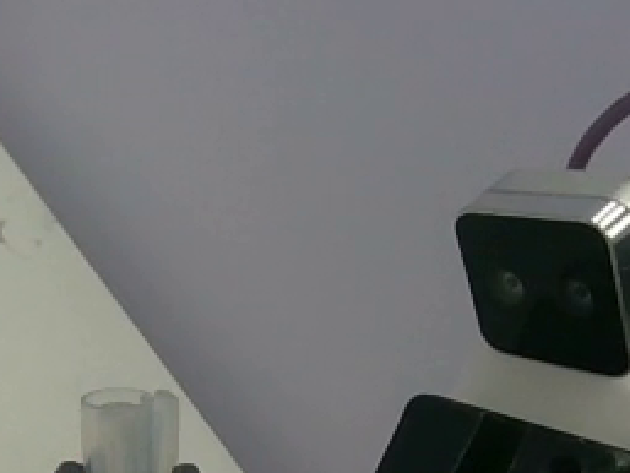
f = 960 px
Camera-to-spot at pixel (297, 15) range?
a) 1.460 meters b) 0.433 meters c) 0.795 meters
c) 0.795 meters
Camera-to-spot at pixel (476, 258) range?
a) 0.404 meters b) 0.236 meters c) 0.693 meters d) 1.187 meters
b) 0.236 meters
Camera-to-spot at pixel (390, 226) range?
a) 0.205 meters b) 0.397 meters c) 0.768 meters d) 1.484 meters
c) 0.768 meters
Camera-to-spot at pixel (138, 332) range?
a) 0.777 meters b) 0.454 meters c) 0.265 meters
a) 0.777 meters
